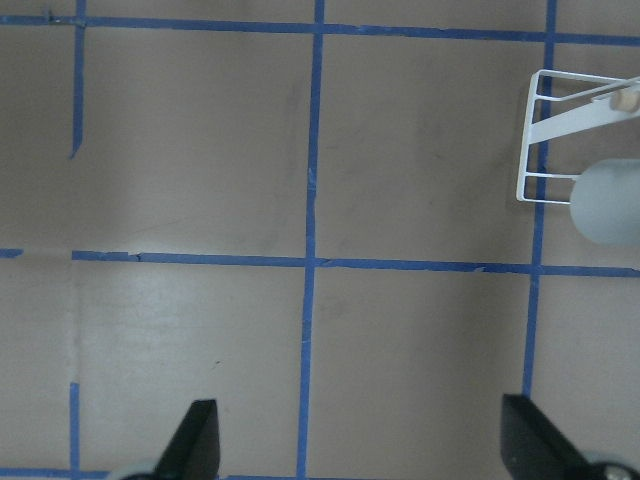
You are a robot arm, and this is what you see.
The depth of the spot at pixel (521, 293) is 49.1 cm.
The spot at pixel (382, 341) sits 49.4 cm from the camera.
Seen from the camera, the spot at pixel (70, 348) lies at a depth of 49.3 cm.
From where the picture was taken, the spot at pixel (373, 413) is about 50.0 cm away.
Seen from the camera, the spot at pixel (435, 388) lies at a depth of 49.8 cm.
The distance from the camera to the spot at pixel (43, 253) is 48.6 cm.
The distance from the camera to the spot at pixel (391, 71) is 47.5 cm.
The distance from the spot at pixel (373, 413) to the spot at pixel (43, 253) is 38.8 cm.
